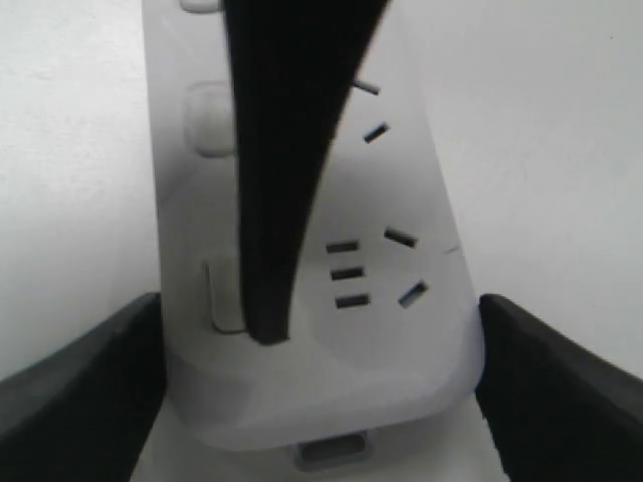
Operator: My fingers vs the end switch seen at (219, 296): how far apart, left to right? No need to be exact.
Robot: 2 cm to the left.
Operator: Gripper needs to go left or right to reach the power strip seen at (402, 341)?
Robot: Going by the photo, right.
